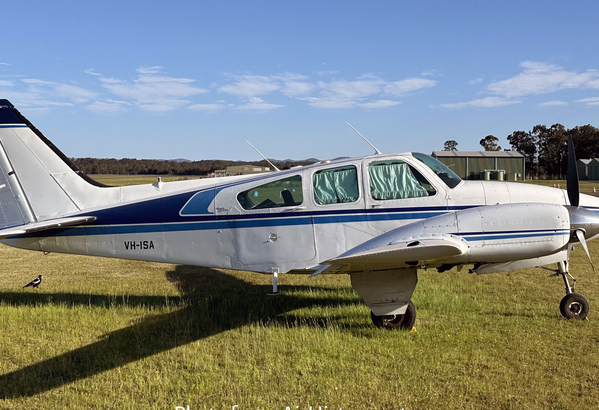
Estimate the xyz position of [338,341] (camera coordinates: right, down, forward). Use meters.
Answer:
(0.60, 2.10, 6.87)

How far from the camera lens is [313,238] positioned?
7.06 meters

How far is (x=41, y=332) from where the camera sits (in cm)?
750

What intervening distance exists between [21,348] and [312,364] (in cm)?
453

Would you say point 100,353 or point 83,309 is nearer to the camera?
point 100,353

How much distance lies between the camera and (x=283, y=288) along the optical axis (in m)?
10.9

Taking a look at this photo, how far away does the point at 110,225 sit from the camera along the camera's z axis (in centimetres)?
779

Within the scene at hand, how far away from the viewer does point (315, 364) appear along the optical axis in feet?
20.1

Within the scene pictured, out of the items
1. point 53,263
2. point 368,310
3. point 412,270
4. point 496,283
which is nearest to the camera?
point 412,270

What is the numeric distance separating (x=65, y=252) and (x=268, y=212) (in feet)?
13.0

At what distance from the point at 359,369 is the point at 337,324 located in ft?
6.02

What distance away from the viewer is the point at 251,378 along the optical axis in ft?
18.9

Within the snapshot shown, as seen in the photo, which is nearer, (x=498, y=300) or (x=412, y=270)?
(x=412, y=270)

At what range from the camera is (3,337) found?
7.23m

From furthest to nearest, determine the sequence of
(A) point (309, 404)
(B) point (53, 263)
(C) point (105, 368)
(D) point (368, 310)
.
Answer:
(B) point (53, 263)
(D) point (368, 310)
(C) point (105, 368)
(A) point (309, 404)

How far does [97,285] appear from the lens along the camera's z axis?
1126 centimetres

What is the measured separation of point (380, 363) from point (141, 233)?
4.47 m

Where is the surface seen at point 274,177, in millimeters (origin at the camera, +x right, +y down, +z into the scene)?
(-411, -445, 7289)

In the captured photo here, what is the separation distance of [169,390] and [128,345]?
174 cm

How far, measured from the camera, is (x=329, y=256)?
7.07 metres

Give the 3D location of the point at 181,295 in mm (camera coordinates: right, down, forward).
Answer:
(-2765, 2122, 10356)

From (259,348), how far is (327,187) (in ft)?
8.76

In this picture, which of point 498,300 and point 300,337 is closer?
point 300,337
